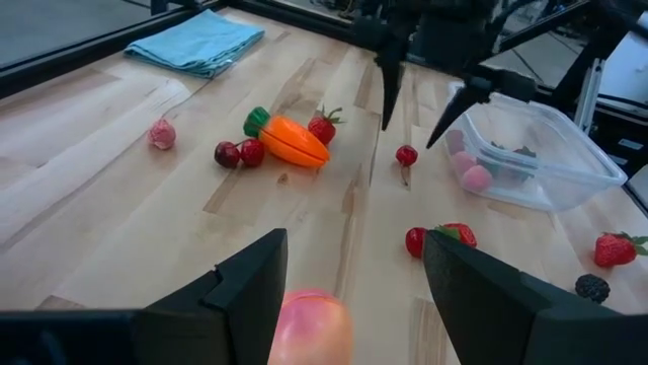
sideways move to the orange carrot at (x=292, y=142):
Left by 5 centimeters
end effector to the orange carrot at (x=292, y=142) axial:
23 centimeters
